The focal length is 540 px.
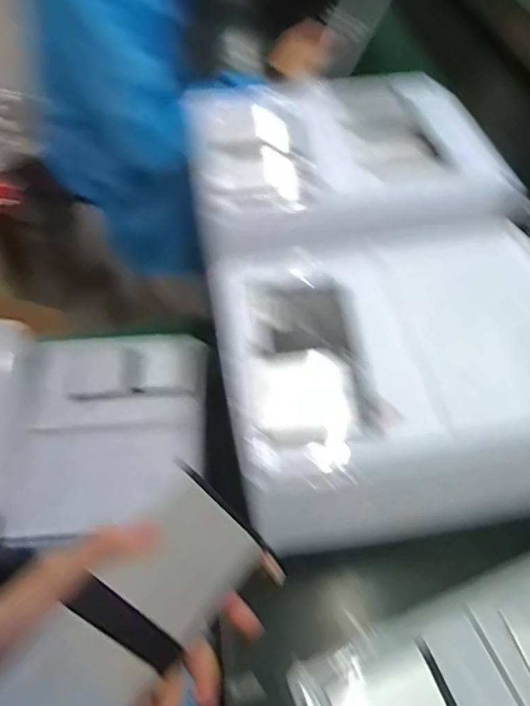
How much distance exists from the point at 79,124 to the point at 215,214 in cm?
52.6

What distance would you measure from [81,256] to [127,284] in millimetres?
185

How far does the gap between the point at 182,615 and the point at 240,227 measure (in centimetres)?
36.5

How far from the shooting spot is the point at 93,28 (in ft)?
2.666

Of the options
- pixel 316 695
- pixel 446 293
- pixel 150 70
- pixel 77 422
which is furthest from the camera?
pixel 150 70

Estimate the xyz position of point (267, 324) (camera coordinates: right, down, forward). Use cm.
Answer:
(0.3, -2.7, 50.3)

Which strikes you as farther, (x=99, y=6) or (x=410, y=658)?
(x=99, y=6)

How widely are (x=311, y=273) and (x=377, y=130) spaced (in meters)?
0.217

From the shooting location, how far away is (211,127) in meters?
0.638

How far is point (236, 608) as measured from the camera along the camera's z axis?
1.154ft

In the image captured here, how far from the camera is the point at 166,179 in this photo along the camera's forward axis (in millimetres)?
925

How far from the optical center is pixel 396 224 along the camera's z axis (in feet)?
1.836

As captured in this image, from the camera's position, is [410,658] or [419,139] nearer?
[410,658]

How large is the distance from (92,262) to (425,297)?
133.5 cm

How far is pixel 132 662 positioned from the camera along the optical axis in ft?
1.074

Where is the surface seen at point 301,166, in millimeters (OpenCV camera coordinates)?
(41, -205, 595)

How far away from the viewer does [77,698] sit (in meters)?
0.311

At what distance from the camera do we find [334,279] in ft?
1.744

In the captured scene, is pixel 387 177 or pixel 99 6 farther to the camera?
pixel 99 6

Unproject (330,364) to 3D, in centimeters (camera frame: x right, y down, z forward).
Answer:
(5.9, 1.0, 47.9)

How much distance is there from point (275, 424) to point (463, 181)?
1.173 ft

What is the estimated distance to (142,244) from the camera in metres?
1.086

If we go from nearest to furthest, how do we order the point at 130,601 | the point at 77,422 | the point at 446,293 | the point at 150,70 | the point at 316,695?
the point at 130,601 < the point at 316,695 < the point at 446,293 < the point at 77,422 < the point at 150,70
